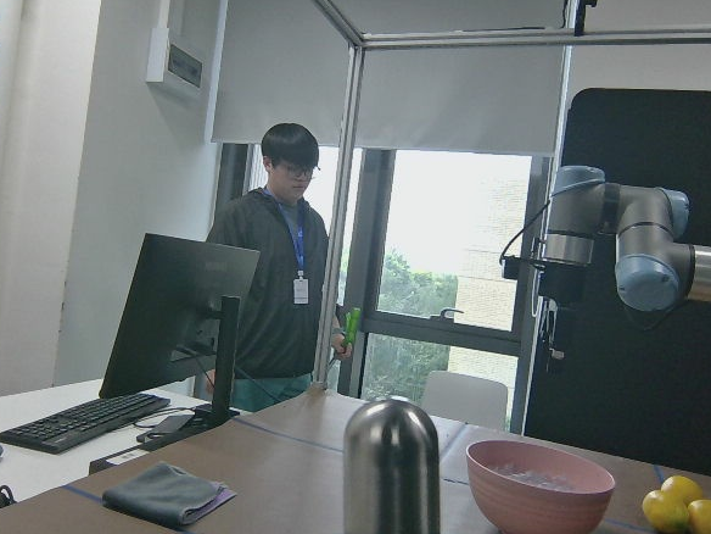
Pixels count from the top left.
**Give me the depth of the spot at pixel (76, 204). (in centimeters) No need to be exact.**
223 centimeters

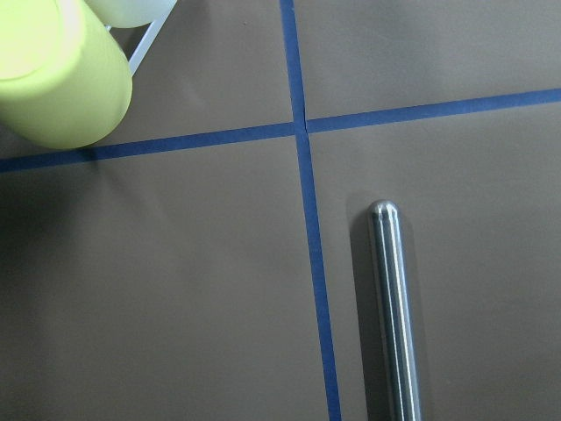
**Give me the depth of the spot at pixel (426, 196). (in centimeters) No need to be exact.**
30 centimeters

